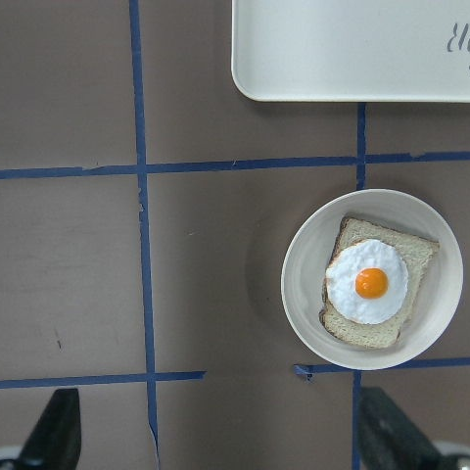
**If an object sitting exactly at the photo's centre swapped places with the plate near column 388, row 208, which way would that object move, right or left?**
Right.

**To spot the plate near column 388, row 208 near the beginning of an edge-to-edge sweep of the photo, should the sweep begin at the right or left edge?**
Right.

